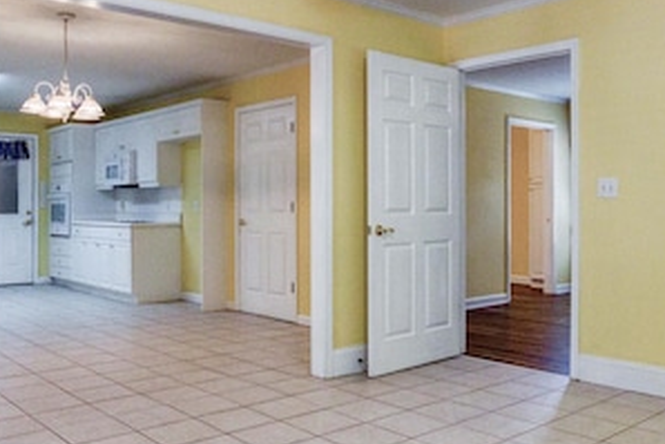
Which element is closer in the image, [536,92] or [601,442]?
[601,442]

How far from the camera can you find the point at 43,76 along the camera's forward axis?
6689 millimetres

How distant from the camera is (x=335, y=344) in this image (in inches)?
163

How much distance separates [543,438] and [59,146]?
25.9ft

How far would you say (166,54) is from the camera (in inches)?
227

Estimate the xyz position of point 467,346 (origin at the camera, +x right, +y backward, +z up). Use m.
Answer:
(1.05, -4.99, -0.97)

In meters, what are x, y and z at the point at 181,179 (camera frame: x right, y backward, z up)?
(-1.78, -7.67, 0.50)

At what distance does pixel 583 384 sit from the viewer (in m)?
3.89

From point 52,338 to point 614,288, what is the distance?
4379mm

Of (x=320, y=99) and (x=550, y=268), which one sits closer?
(x=320, y=99)

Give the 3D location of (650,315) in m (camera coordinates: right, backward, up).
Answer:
(1.84, -3.70, -0.54)

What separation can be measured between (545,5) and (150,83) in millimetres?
4524

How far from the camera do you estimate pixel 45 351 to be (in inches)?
195

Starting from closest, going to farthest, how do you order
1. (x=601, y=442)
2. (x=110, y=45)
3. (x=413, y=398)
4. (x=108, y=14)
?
(x=601, y=442) < (x=413, y=398) < (x=108, y=14) < (x=110, y=45)

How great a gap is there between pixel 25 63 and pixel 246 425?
4.54 meters

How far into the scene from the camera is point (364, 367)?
14.1 ft

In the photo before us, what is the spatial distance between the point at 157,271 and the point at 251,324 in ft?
6.13

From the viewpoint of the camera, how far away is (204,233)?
268 inches

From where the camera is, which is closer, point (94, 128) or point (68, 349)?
point (68, 349)

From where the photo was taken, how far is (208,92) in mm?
7183

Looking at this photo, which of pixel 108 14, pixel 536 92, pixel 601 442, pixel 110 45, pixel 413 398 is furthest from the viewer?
pixel 536 92

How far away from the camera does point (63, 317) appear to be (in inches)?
254

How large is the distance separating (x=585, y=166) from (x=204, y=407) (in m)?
2.69
